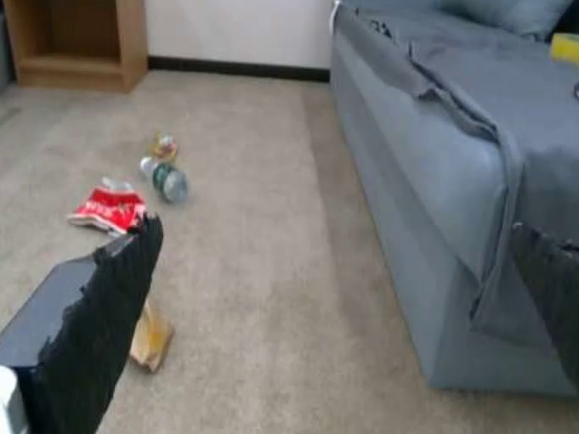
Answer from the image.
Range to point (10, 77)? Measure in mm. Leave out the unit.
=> 1526
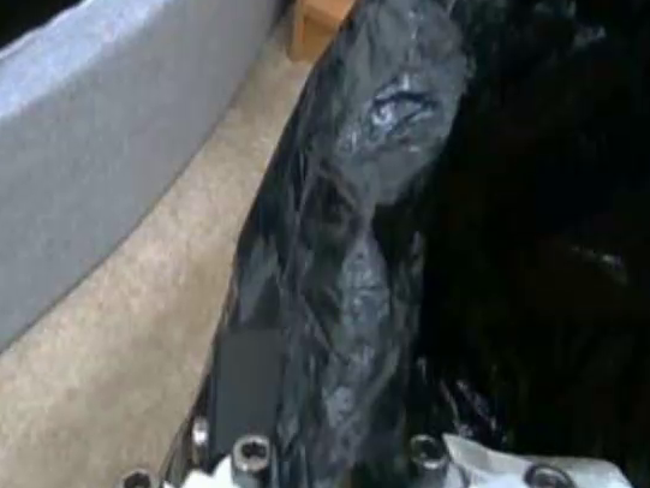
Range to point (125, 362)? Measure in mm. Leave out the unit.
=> 513
